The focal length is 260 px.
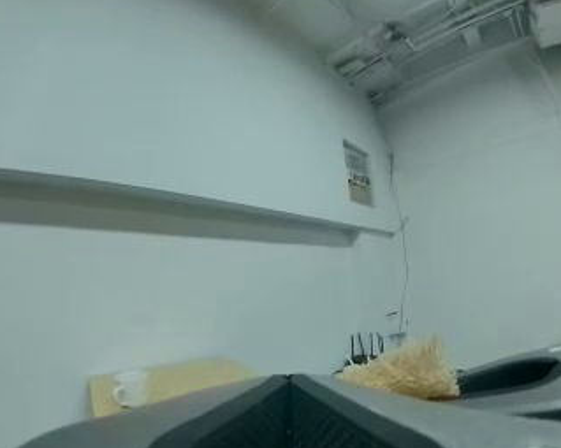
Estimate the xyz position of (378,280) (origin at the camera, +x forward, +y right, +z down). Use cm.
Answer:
(213.8, 83.4, 47.2)

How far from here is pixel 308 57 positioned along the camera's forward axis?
6.466 feet

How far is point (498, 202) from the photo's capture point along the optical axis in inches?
71.75

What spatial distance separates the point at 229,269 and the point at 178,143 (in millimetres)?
651

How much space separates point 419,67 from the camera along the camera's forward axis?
7.471ft

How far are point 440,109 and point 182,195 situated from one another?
2.446 m

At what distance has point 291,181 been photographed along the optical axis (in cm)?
152.6

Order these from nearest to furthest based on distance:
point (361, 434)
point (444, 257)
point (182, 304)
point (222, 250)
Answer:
point (361, 434)
point (182, 304)
point (222, 250)
point (444, 257)

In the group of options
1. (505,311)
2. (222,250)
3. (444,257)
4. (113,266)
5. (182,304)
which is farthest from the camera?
(444,257)

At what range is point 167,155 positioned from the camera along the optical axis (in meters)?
1.033

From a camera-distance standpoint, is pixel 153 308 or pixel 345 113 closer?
pixel 153 308

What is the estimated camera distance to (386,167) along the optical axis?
8.185 ft

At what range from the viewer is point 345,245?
2.061 m

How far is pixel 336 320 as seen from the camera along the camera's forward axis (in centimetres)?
182.9

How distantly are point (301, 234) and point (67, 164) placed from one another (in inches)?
52.33

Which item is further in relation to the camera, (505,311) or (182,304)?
(505,311)

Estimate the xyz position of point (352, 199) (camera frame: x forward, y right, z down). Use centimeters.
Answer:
(195.7, 54.2, -18.7)

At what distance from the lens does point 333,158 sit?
1.888 metres

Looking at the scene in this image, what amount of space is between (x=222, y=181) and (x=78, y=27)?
0.949 m

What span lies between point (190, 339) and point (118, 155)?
2.743ft

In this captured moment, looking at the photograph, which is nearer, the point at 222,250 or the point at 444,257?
the point at 222,250

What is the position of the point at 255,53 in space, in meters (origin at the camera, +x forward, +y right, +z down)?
(1.536, -0.153, -1.091)

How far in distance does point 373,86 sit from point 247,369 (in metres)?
2.699
